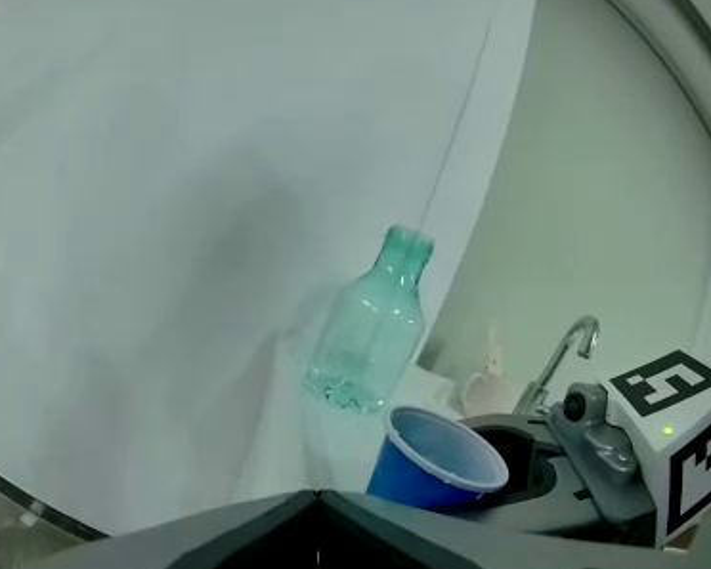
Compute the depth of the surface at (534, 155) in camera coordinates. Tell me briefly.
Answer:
Roughly 68.7 centimetres from the viewpoint.
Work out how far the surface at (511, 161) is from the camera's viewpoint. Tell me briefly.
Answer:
Its depth is about 67.1 centimetres.
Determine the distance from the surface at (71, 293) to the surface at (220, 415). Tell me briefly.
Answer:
Looks like 38.2 centimetres.
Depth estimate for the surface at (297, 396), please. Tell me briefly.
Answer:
30.9 centimetres from the camera.
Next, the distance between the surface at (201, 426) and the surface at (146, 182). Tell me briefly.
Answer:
Roughly 46.4 centimetres.
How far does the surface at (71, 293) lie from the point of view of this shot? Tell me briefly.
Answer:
About 40.0 centimetres.
